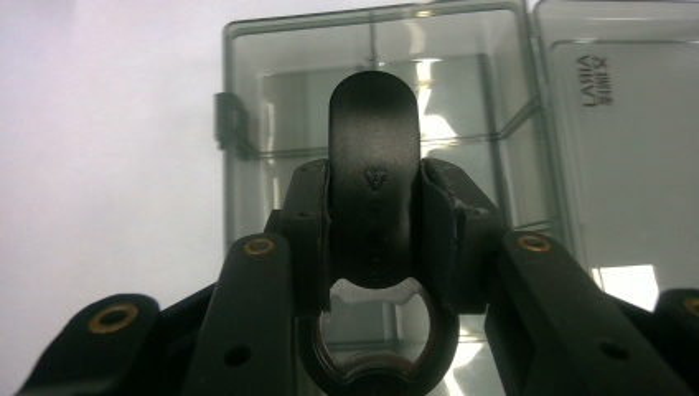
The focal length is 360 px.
Operator: I need the depth offset of the spot at (244, 195) relative to the spot at (302, 259), please. Report lengths in millimeters.
Robot: Approximately 114 mm.
Operator: distance from camera to the spot at (30, 169), in millimeters?
Robot: The spot at (30, 169) sits about 199 mm away.
Operator: Give the 3D distance separating the spot at (182, 286) and the spot at (168, 162). Report lengths in millimeters.
Robot: They're about 66 mm apart.
